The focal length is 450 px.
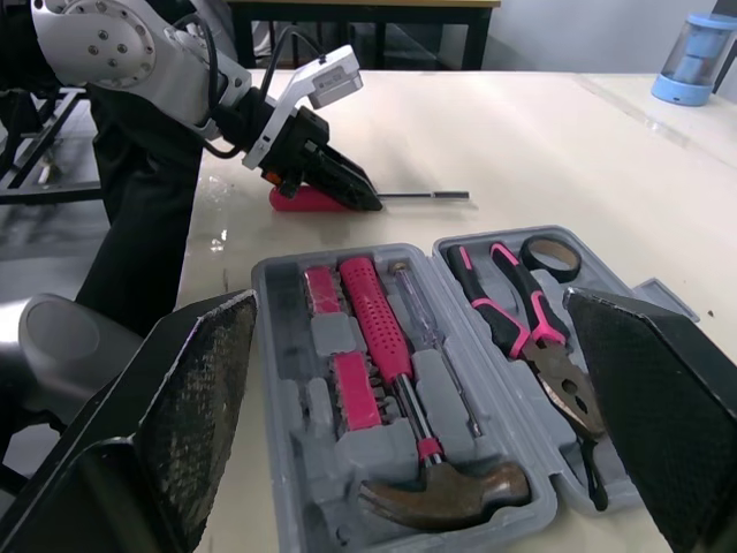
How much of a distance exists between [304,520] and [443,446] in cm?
7.2

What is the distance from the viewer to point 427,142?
1.747 ft

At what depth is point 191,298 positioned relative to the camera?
0.313m

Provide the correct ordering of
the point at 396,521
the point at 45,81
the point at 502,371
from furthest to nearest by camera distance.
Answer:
the point at 45,81 → the point at 502,371 → the point at 396,521

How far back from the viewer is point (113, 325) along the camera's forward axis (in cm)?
40.8

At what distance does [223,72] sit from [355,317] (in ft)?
0.671

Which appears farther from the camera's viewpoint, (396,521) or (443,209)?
(443,209)

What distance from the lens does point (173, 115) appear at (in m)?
0.336

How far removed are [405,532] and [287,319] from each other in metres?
0.139

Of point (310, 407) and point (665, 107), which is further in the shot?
point (665, 107)

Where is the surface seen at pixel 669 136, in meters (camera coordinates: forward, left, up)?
(0.627, -0.420, 0.187)

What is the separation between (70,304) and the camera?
1.240ft

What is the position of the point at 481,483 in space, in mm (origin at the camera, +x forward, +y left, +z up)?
(204, -52, -95)

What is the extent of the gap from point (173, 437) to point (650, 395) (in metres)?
0.073

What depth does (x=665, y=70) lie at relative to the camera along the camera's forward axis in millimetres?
717

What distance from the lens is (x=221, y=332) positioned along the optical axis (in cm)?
8.0

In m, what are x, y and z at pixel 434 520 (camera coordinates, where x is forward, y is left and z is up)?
(0.191, -0.028, -0.105)

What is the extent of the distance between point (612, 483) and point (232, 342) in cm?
21.3

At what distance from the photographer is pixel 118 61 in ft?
0.968

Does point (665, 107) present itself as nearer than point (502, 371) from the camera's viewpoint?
No

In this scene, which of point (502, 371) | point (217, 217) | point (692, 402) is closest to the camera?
point (692, 402)

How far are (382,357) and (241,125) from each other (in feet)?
0.693

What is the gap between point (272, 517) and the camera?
20.8cm
